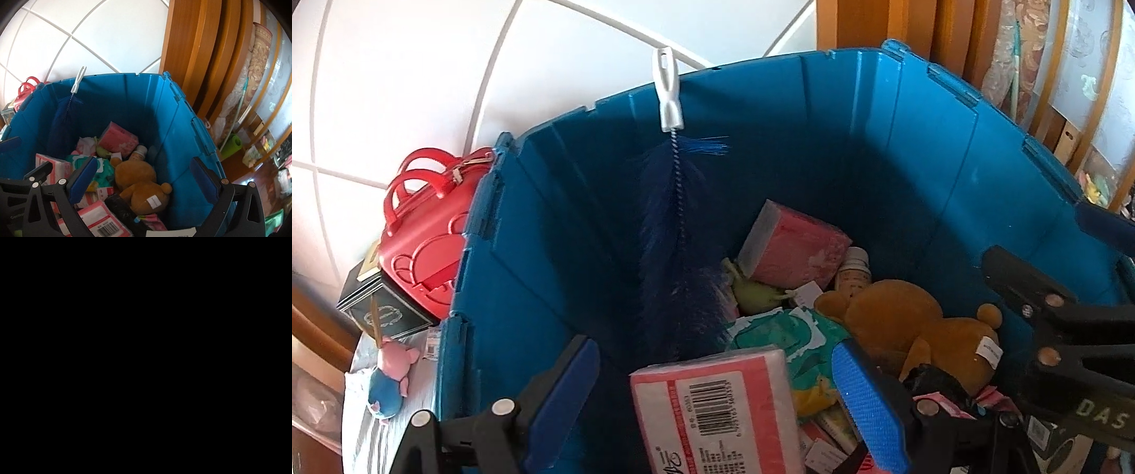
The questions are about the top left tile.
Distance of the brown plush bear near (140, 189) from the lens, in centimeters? 20.5 cm
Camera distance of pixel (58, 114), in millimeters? 207 mm
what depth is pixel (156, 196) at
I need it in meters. 0.182 m
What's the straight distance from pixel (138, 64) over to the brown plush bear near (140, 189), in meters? 0.522 m
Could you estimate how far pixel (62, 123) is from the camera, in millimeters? 219 mm
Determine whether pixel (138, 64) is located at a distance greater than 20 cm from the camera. Yes
